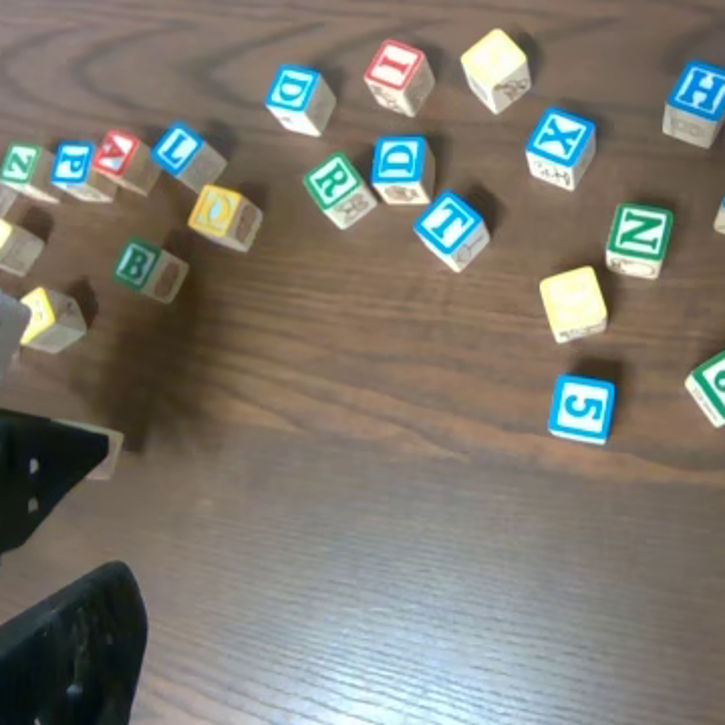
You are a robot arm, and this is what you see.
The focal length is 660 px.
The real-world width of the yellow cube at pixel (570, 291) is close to 3.0 cm.
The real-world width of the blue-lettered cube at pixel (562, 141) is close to 3.6 cm.
